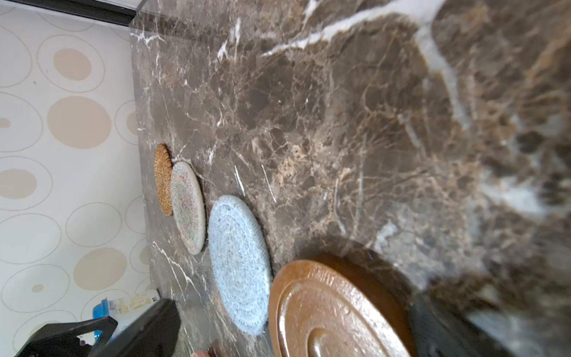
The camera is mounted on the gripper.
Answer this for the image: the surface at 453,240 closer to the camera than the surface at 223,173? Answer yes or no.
Yes.
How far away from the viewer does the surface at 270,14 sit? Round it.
0.15 m.
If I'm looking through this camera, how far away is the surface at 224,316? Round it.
0.27 m.
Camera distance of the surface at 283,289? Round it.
0.15 m.
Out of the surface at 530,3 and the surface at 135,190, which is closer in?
The surface at 530,3.
